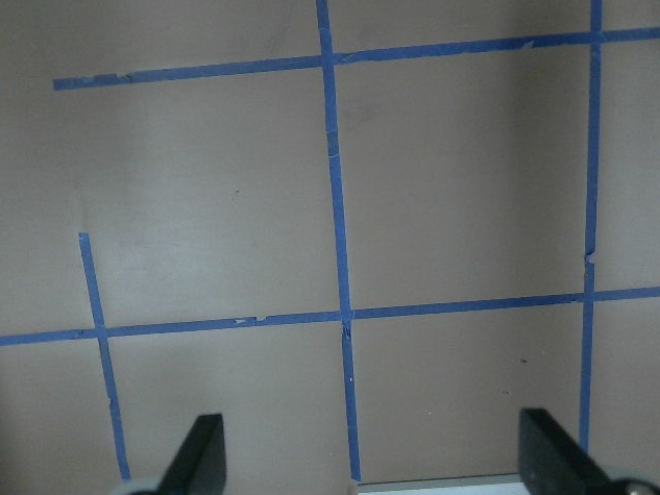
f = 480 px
how far apart the surface at x=166, y=390 and the surface at x=493, y=151
Measure in centimeters. Round it. Leave out the unit.

40

Checking: how far is the surface at x=578, y=213 from my camera right now, in centimeters? Round it. Leave out the unit.

45

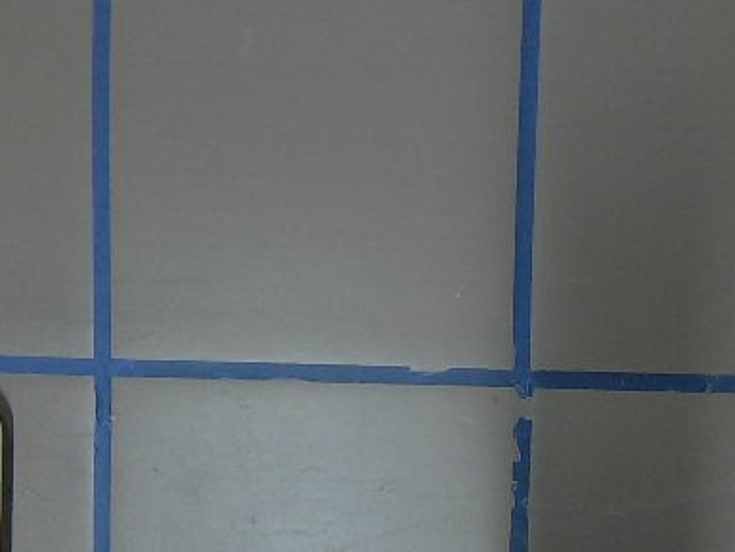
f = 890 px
how far apart the surface at x=588, y=332 and the surface at x=25, y=326
Measure in centimeters. Round it. Leave out the unit.

32

Checking: how far is the surface at x=25, y=326 from my camera right now, in centimeters? Round it. Leave out the unit.

52

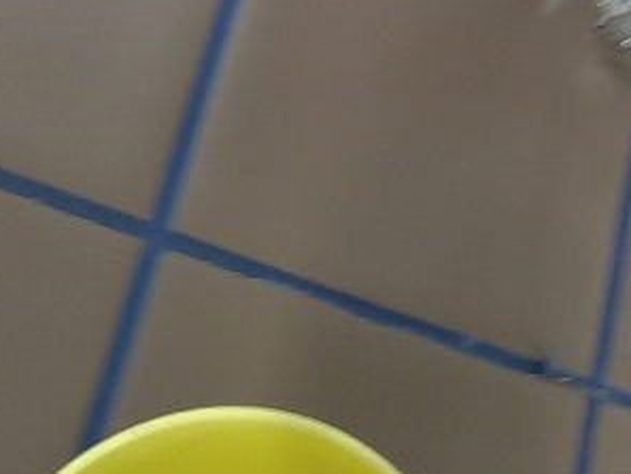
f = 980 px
how far apart the surface at x=489, y=35 and the surface at x=124, y=239
Measure in centimeters. Round it. Leave out the unit.

23

Checking: how far is the surface at x=510, y=421 from my camera right now, in centimeters? Round it. Leave out the unit.

49

